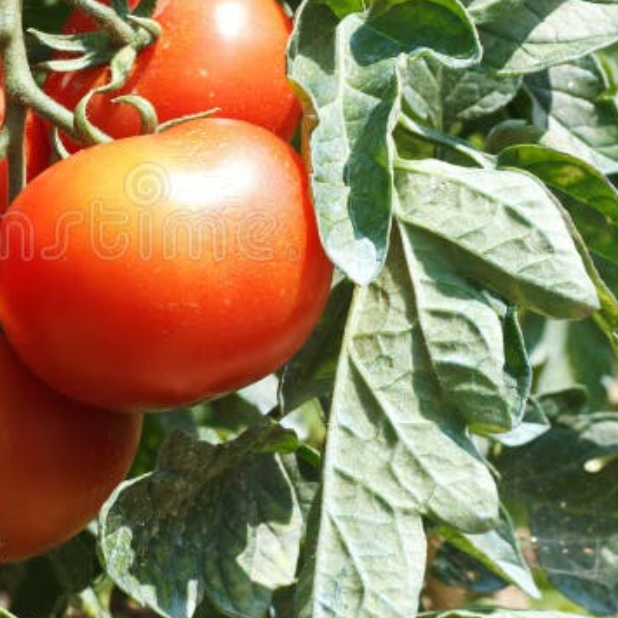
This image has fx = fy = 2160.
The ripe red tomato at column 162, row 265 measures 71mm across.
